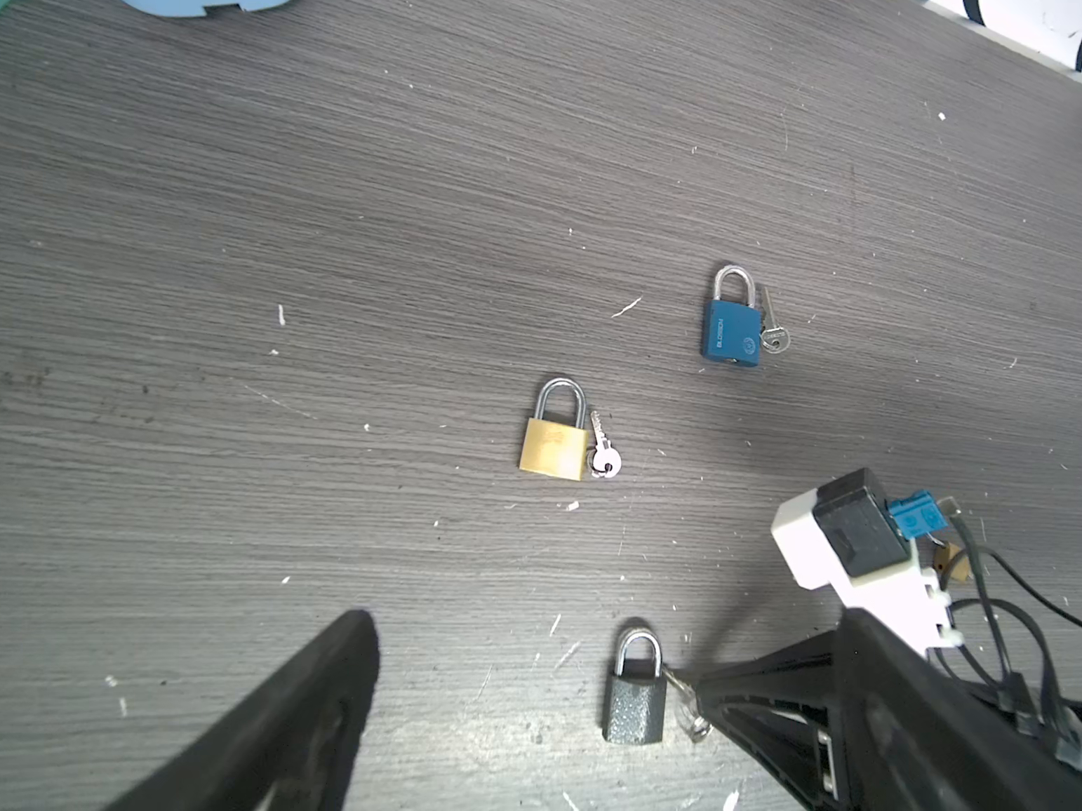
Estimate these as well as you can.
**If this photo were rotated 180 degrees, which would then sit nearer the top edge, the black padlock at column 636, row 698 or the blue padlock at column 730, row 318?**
The black padlock

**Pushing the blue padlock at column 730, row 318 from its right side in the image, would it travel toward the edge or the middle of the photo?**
The middle

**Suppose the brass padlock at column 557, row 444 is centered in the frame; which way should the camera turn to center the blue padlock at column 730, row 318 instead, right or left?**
Right

